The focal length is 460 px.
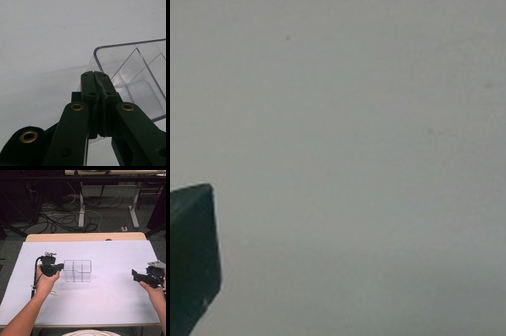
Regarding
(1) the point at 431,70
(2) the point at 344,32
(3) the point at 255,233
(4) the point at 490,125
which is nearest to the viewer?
(3) the point at 255,233

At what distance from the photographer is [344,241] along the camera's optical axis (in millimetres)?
206

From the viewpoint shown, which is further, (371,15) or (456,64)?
(371,15)

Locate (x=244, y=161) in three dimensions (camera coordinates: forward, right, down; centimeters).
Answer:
(24.6, -4.8, -0.3)

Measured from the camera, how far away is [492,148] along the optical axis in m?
0.23

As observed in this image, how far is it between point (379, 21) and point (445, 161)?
0.430 ft

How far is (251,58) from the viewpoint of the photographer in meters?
0.30

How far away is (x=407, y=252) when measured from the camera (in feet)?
0.65

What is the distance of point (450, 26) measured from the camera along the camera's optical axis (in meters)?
0.30

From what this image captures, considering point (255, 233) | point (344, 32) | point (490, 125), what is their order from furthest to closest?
1. point (344, 32)
2. point (490, 125)
3. point (255, 233)

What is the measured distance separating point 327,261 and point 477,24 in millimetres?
196

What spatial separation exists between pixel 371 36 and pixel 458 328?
0.20 meters

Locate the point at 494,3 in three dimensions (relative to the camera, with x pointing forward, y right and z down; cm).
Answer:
(31.5, 11.0, -11.6)

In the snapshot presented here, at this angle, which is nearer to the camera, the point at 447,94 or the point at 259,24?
the point at 447,94

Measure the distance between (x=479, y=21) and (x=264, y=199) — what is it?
190 millimetres

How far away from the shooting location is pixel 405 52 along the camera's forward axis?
0.955ft

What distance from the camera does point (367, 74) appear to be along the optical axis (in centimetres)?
28.0

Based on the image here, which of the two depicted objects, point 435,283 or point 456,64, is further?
point 456,64

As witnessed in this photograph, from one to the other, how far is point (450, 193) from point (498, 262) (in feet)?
0.14

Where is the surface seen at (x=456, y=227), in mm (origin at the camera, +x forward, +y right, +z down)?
(204, 54, 27)

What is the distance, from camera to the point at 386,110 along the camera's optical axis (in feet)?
0.85

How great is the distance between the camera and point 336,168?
9.27 inches

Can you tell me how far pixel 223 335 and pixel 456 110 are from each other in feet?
0.53
